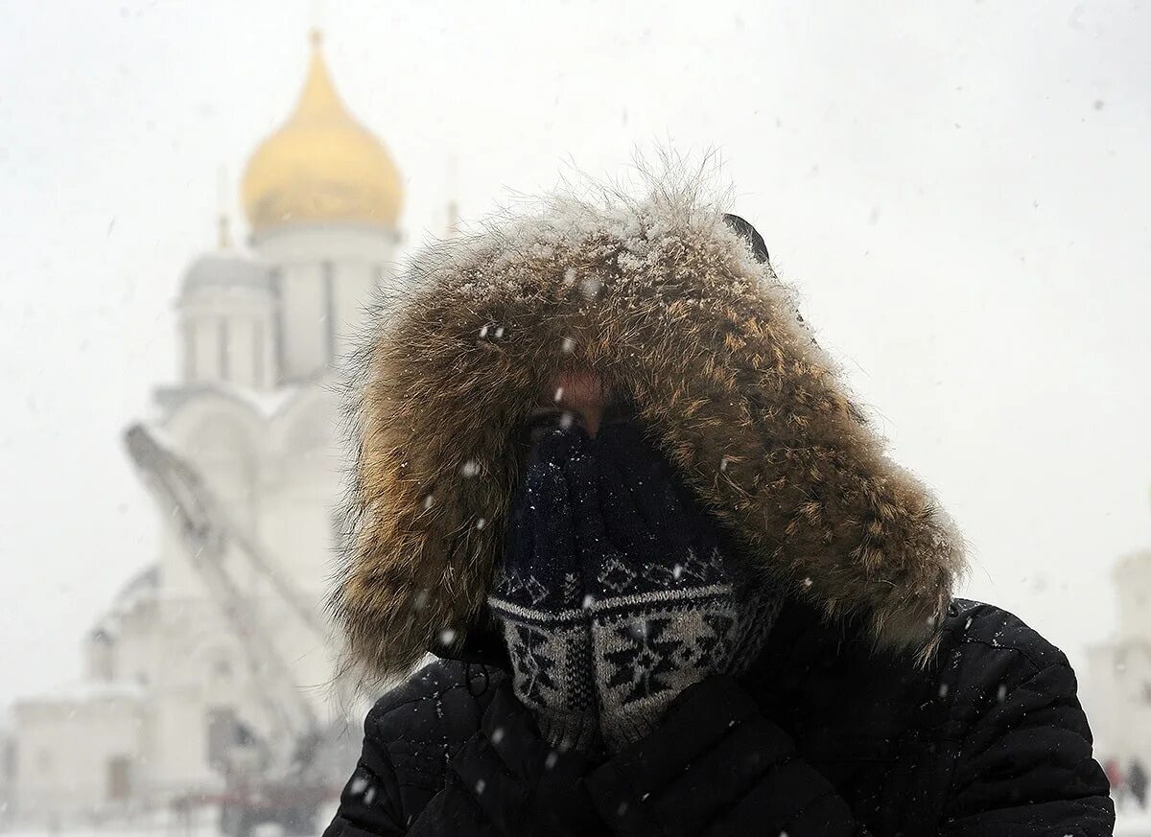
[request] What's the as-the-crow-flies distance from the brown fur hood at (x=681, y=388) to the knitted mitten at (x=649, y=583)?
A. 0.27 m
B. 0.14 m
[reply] B
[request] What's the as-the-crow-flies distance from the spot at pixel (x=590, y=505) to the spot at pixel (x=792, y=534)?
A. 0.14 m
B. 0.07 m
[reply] A
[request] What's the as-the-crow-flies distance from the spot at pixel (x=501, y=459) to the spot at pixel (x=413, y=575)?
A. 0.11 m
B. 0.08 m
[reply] A
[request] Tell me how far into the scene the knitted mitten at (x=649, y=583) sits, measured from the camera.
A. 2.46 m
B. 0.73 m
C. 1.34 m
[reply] C
